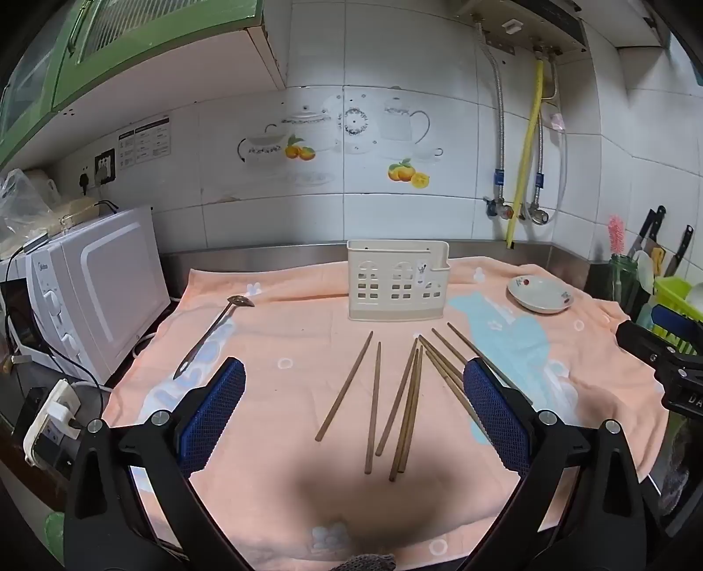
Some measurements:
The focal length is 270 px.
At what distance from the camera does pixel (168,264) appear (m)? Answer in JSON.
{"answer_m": 0.549}

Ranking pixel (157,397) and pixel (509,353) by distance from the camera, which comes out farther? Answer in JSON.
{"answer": "pixel (509,353)"}

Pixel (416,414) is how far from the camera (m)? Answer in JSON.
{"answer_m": 0.308}

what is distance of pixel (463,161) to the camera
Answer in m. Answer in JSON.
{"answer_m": 0.566}

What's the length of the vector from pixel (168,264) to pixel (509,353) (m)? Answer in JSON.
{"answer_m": 0.756}

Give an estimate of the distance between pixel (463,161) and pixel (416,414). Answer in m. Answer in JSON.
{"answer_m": 0.557}

